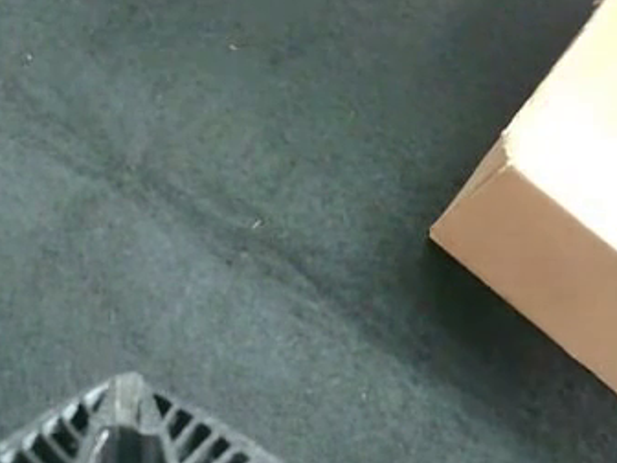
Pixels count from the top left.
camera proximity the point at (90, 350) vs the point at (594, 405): The point at (90, 350)
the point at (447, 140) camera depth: 24.7 centimetres
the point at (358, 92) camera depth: 24.4 centimetres
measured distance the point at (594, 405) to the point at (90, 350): 13.0 centimetres
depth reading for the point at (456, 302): 22.1 centimetres
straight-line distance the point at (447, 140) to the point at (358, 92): 2.9 centimetres
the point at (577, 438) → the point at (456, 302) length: 4.5 centimetres
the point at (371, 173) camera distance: 23.1 centimetres
